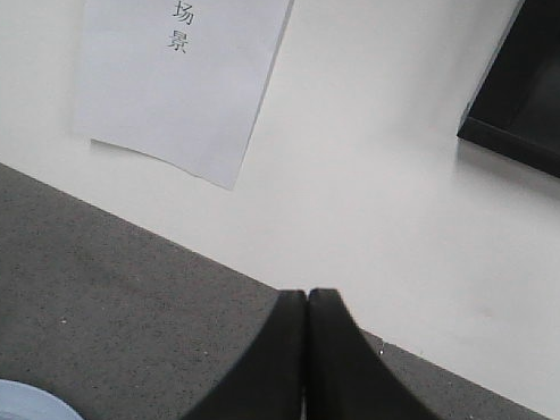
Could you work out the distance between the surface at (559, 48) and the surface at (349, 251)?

0.323 m

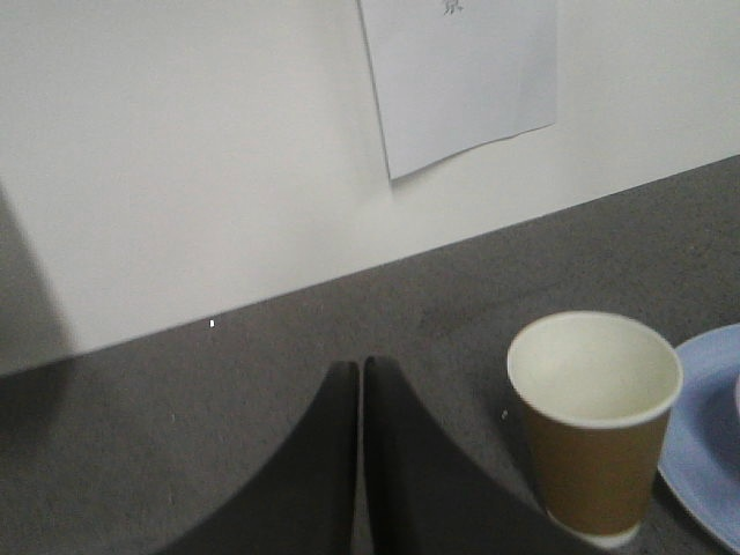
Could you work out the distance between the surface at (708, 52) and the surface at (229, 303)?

0.598 m

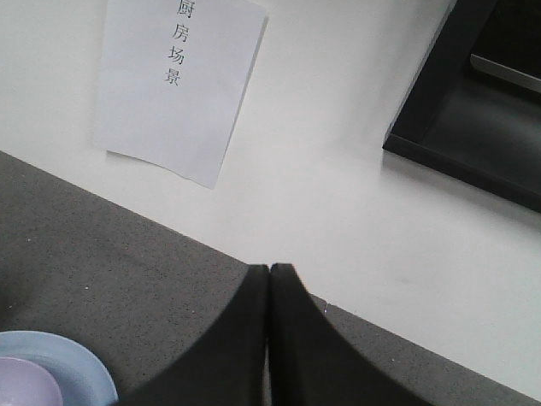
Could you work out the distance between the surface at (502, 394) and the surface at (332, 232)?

0.352 m

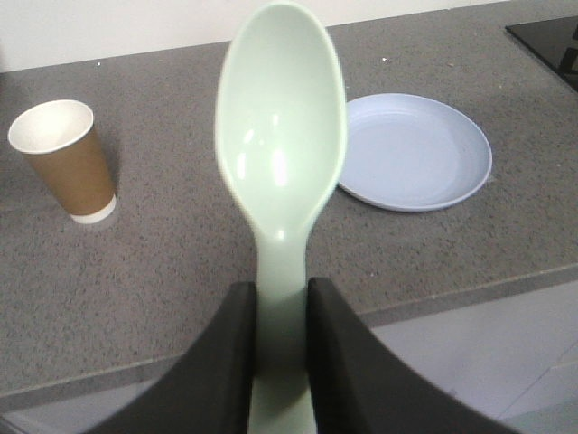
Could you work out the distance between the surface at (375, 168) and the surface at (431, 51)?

0.335 m

